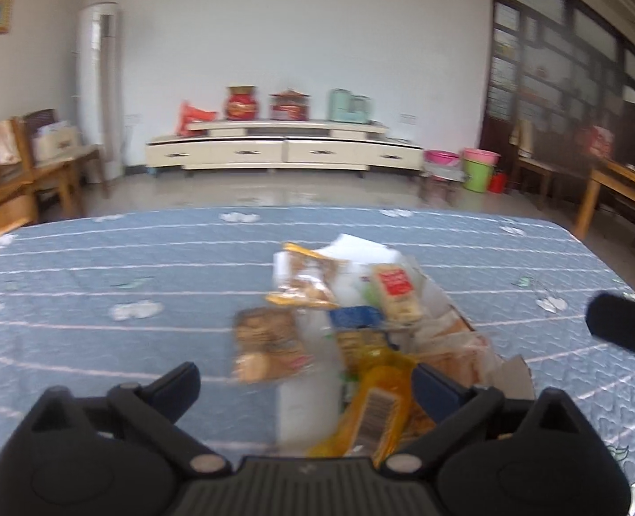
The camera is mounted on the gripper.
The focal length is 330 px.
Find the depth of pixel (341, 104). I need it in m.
2.485
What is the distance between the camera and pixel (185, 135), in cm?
243.9
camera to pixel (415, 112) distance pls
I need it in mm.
2621
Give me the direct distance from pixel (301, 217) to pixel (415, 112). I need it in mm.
2549
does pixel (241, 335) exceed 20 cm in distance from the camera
Yes.
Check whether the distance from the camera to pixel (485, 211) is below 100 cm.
No.
